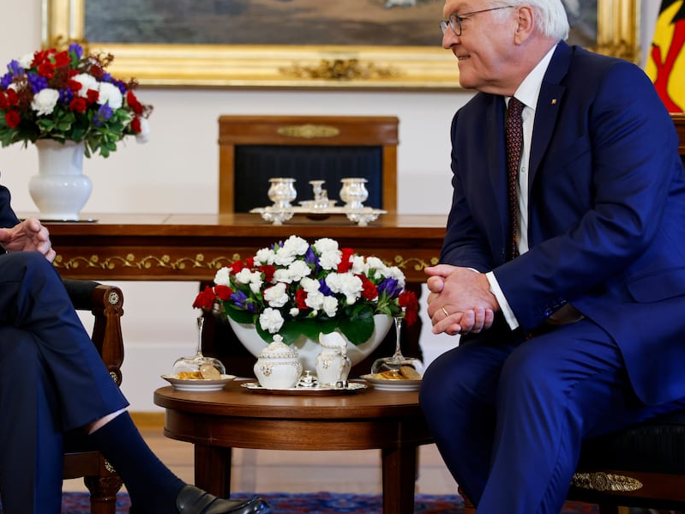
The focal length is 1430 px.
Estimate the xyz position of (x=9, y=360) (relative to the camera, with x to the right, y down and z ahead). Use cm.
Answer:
(-60, 19, 256)

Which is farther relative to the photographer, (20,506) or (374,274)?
(374,274)

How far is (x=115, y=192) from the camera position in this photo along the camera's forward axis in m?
5.67

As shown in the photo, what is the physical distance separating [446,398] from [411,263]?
1.08m

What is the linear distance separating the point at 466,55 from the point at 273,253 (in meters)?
0.57

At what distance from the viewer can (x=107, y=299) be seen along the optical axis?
2.94m

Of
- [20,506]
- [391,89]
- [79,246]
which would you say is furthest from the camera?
[391,89]

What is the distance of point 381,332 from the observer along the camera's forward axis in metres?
3.00

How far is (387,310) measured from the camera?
9.72 feet

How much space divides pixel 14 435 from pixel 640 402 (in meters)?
1.14

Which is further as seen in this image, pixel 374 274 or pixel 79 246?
pixel 79 246

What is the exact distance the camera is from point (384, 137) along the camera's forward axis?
15.6ft

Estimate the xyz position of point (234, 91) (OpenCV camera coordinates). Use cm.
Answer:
(-43, -66, 567)

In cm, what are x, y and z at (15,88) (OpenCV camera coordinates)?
(-87, -45, 375)

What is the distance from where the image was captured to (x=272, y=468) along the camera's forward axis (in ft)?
16.1

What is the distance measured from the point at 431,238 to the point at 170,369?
2.18 meters

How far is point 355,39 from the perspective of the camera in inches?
223

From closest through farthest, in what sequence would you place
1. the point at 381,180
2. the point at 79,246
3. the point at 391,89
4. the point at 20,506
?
1. the point at 20,506
2. the point at 79,246
3. the point at 381,180
4. the point at 391,89

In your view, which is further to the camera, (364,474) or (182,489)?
(364,474)

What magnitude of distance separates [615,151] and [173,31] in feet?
10.2

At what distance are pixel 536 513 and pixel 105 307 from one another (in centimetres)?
100

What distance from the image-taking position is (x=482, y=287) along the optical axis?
109 inches

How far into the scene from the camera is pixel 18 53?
5628 mm
